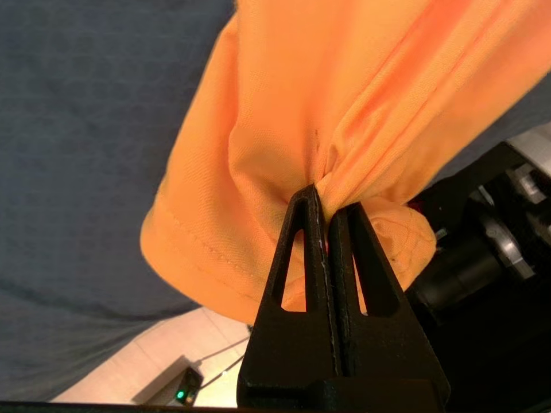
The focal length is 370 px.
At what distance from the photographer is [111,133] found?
0.452 feet

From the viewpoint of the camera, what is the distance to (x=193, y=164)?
0.129 metres

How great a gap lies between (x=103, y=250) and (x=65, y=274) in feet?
0.077

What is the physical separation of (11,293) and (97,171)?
0.080 m

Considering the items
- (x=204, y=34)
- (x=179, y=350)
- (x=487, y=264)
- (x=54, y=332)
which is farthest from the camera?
(x=179, y=350)

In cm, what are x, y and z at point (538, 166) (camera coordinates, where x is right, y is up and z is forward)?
(31.3, 4.8, 42.9)

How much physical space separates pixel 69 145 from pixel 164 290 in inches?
3.34

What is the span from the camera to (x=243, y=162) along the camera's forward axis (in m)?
0.127

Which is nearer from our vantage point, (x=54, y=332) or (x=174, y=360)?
(x=54, y=332)

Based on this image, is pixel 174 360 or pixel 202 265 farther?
pixel 174 360

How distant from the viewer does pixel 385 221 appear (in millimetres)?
140

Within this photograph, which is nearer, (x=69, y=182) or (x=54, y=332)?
(x=69, y=182)

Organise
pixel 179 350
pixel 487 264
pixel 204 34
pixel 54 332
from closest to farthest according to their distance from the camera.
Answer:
pixel 204 34
pixel 54 332
pixel 487 264
pixel 179 350

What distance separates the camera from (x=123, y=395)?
99.4cm

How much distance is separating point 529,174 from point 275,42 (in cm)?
51.7

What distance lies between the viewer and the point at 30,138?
0.138 m

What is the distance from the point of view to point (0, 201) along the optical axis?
15.0 centimetres

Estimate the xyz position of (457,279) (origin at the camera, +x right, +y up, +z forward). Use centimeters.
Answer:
(26.4, -10.6, 52.8)

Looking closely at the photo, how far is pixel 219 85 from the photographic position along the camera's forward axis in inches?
4.85

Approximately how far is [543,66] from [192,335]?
89.8 cm

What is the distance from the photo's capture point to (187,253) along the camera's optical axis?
0.467ft

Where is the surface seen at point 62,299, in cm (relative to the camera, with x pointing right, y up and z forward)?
(-10.2, -4.4, 18.0)
